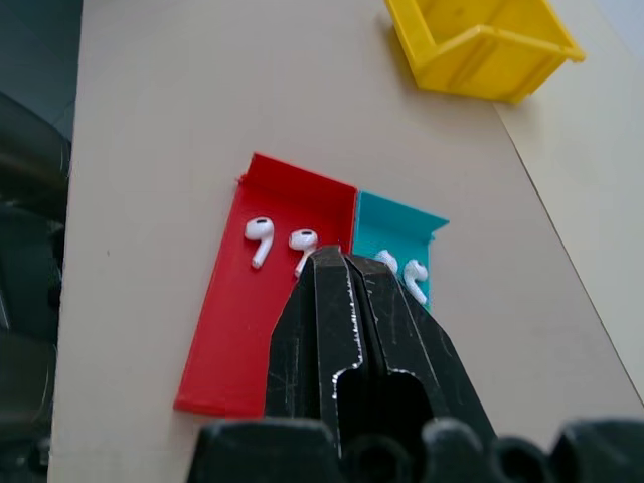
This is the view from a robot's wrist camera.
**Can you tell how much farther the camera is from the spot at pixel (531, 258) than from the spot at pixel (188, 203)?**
82 mm

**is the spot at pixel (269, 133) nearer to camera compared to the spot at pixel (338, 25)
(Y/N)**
Y

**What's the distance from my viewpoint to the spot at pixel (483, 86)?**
398 mm

